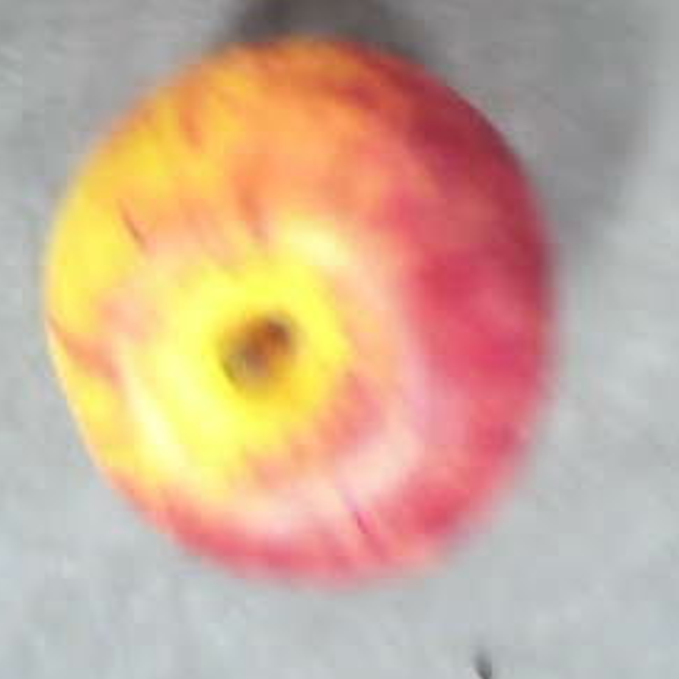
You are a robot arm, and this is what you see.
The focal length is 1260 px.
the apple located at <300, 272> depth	16 cm.
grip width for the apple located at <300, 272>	7 cm.
